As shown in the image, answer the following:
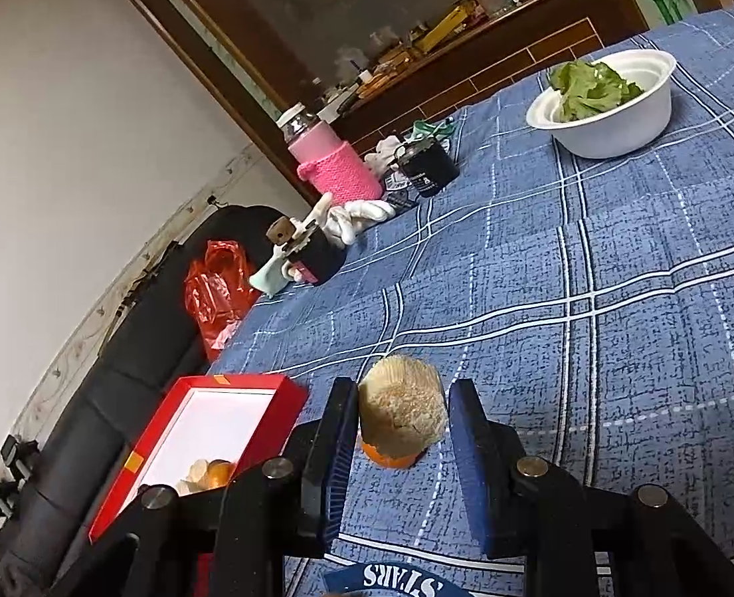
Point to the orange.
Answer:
[386,454]

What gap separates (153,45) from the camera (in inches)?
58.90

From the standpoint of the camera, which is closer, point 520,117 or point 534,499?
point 534,499

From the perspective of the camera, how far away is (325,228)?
1.714ft

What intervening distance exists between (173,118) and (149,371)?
3.788ft

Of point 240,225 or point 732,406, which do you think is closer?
point 732,406

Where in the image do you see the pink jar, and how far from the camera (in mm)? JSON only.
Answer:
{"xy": [334, 159], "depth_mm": 542}

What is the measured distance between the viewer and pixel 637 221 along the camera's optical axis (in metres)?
0.214

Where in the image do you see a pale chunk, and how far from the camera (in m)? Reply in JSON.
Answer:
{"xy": [401, 409], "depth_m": 0.112}

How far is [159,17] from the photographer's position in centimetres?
132.4

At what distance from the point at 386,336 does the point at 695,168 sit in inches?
10.58

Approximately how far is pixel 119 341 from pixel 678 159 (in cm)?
146.3

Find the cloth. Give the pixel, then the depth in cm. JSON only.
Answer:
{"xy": [687, 293], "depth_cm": 16.0}

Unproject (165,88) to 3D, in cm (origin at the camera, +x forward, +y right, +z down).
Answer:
(156.5, -97.1, -96.7)

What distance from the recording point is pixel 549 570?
0.048 metres

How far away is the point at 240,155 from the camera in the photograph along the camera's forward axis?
72.29 inches

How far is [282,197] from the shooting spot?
1.937 m

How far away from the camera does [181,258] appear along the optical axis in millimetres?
1413

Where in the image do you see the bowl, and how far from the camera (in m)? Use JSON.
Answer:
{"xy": [608, 120], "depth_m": 0.240}

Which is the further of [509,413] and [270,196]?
[270,196]

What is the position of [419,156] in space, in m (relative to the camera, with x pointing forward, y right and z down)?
(0.450, 0.059, -0.164)

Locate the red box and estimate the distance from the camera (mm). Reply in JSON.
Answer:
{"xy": [250, 391], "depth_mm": 400}

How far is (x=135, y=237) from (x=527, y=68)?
1514mm
